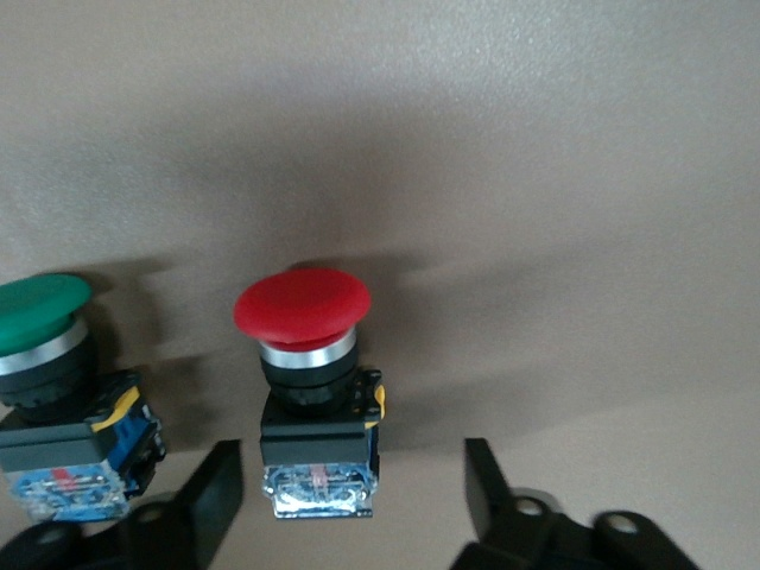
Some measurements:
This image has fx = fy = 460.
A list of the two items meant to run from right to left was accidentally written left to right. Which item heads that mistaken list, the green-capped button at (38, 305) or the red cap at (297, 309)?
The green-capped button

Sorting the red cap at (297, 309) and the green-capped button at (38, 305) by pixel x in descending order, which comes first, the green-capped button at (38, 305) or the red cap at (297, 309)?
The red cap

